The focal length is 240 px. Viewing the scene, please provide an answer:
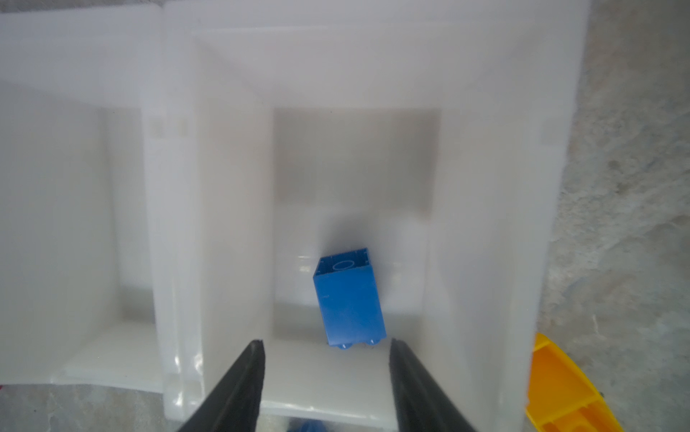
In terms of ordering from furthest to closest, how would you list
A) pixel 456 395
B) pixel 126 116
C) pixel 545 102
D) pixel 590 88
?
pixel 126 116 > pixel 590 88 > pixel 456 395 > pixel 545 102

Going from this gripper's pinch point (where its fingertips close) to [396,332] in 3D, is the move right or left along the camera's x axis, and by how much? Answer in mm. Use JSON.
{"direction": "right", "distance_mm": 47}

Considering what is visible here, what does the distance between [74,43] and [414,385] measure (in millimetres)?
149

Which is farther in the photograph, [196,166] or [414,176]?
[414,176]

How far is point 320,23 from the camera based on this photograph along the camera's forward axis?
0.070 meters

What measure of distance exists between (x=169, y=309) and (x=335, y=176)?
104 mm

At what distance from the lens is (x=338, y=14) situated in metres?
0.069

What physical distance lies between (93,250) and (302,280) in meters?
0.140

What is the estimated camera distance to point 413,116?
140 mm

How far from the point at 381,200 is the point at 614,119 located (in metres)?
0.128

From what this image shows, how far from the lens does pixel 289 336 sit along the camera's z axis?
0.170 m

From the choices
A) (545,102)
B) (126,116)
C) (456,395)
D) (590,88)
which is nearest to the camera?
(545,102)

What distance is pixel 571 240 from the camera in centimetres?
14.1

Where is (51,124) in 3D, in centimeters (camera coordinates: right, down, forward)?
(-15.6, -4.9, 13.7)

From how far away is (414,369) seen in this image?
0.074 metres

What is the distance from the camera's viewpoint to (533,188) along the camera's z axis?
0.070 meters

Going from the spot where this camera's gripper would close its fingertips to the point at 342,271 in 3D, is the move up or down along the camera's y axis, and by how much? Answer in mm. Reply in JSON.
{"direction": "up", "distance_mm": 24}

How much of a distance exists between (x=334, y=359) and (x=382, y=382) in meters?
0.032

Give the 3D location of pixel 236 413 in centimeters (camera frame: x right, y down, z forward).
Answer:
(-2.5, 5.1, 6.7)

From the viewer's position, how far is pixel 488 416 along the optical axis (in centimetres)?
8.4

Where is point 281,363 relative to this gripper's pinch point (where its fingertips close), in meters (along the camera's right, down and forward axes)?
(-0.027, 0.034, 0.055)

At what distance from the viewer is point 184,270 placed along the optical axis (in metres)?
0.086

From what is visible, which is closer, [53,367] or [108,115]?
[53,367]

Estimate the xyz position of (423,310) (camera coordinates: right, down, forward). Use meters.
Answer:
(0.062, 0.057, 0.156)

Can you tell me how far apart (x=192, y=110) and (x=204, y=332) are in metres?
0.074

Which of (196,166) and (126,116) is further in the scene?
(126,116)

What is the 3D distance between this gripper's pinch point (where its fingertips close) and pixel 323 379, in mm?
58
